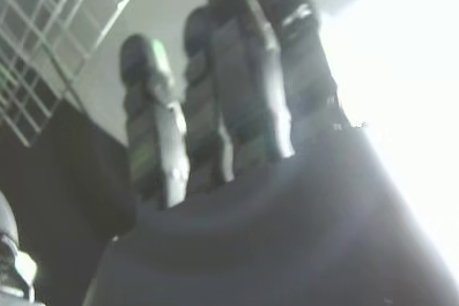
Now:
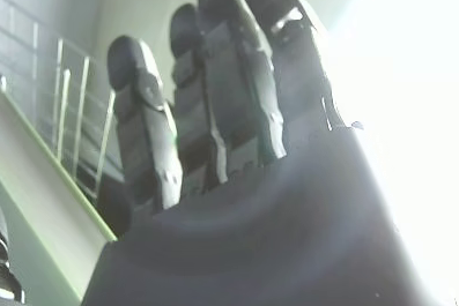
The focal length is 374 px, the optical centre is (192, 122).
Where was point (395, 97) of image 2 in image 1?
[365, 93]
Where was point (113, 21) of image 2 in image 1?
out of view
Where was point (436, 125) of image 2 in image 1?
[388, 128]
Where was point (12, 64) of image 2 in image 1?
out of view
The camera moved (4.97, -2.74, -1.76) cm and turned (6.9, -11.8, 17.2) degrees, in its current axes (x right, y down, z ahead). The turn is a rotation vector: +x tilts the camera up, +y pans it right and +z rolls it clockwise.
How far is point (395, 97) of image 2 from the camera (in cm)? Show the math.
In image 1: (365, 93)
Lens distortion: small
With the camera's turn undone = (365, 93) rotated by (-6.9, 11.8, -17.2) degrees = (454, 69)
Shift in x = 454 − 395 = 59 px
Pixels from centre = 454 − 192 = 262 px
Depth = (focal length × move right − pixels from centre × move ahead) / shift = (374 × 4.97 − 262 × (-1.76)) / 59 = (1858.78 − (-461.12)) / 59 = 2319.9 / 59 = 39.3 cm
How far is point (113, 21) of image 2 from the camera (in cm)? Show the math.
In image 1: out of view, so can't triangulate
Depth by eye ≈ 45.1 cm
